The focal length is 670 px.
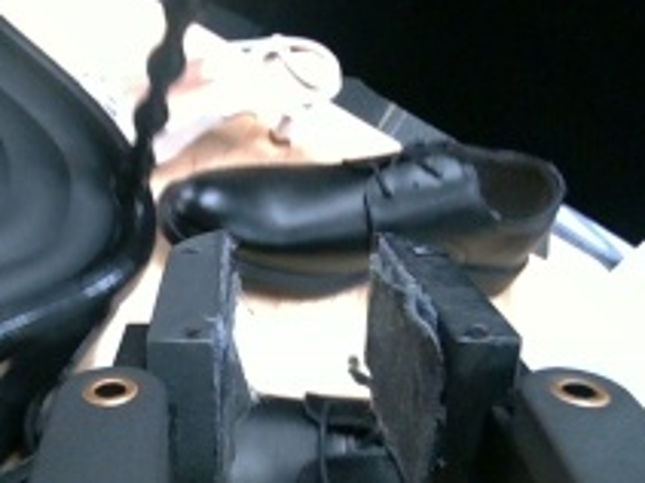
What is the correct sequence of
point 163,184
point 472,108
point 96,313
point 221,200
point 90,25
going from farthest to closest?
1. point 472,108
2. point 90,25
3. point 163,184
4. point 221,200
5. point 96,313

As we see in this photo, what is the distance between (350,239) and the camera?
1.396ft

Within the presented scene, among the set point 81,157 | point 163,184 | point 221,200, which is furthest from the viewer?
point 163,184

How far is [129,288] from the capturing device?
280 millimetres

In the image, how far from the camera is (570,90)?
4.419ft

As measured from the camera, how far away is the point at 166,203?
0.404 meters

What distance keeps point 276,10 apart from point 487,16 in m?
0.407

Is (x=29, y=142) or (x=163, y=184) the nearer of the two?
(x=29, y=142)

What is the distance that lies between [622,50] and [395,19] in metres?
0.407

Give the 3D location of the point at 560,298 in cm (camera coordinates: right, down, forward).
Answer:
(18.9, 4.6, 55.9)

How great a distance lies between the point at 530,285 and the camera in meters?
0.552

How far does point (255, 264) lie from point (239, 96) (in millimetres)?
131

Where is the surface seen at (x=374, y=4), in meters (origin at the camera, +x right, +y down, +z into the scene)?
(0.096, -0.461, 1.346)

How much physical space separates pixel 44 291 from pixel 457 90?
1270mm

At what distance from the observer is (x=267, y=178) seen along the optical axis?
0.413 metres

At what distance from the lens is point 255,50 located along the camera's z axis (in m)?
0.492

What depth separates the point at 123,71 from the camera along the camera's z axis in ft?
1.712

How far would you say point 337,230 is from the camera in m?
0.420

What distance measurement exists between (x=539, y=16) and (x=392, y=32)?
26.8 centimetres

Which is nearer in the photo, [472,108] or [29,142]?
[29,142]

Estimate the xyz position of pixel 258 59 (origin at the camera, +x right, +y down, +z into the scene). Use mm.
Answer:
(-48, -132, 489)

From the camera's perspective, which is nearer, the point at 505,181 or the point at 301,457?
the point at 301,457

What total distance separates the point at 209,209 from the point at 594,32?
3.553ft
